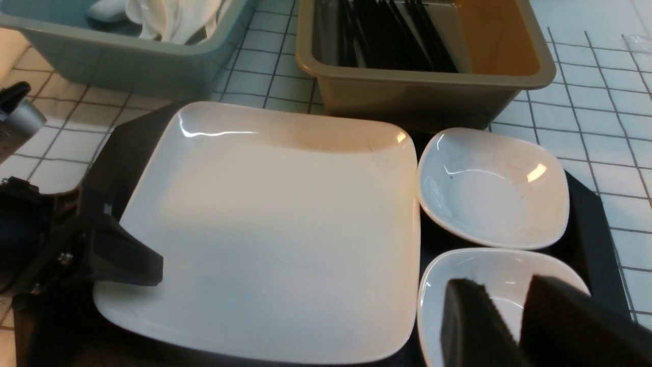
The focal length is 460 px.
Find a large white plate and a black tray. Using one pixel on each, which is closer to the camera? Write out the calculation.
Large white plate: at (272, 208), depth ~ 40.6 cm
Black tray: at (66, 337), depth ~ 32.8 cm
Compare the depths: 32.8 < 40.6
Closer to the camera: black tray
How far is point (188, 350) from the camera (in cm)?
33.0
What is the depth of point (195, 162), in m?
0.431
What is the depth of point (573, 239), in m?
0.382
